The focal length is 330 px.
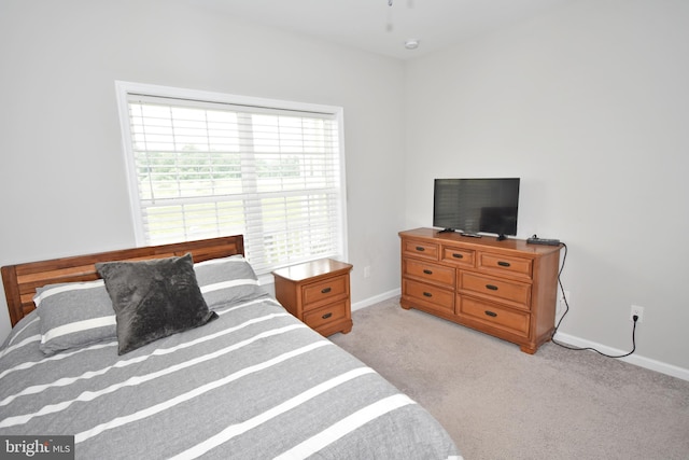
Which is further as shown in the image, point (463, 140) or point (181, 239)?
point (463, 140)

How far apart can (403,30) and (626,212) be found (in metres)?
2.29

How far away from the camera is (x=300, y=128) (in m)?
3.06

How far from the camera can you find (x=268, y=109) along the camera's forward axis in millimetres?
2826

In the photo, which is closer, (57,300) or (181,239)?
(57,300)

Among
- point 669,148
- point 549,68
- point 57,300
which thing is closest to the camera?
point 57,300

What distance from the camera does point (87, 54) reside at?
2053 mm

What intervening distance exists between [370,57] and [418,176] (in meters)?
1.35

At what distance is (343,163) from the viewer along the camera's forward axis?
332cm

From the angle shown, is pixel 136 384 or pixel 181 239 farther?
pixel 181 239

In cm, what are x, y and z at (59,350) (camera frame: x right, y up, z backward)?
(-140, -59, -163)

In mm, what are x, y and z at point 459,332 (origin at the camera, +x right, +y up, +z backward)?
(1048, -935, -3035)

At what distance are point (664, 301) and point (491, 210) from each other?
4.31ft

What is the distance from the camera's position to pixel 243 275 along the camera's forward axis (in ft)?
7.62

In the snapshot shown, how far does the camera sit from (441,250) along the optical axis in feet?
10.3

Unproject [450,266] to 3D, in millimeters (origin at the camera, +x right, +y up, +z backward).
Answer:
(988, -341, -3092)

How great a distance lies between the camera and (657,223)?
2.29 m

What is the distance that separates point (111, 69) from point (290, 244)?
181 centimetres

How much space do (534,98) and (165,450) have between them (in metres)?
3.33

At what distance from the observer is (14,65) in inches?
73.7

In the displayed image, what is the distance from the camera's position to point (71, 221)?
6.89ft

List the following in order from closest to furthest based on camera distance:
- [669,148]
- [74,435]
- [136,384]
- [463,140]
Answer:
[74,435], [136,384], [669,148], [463,140]

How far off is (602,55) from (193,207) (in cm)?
323
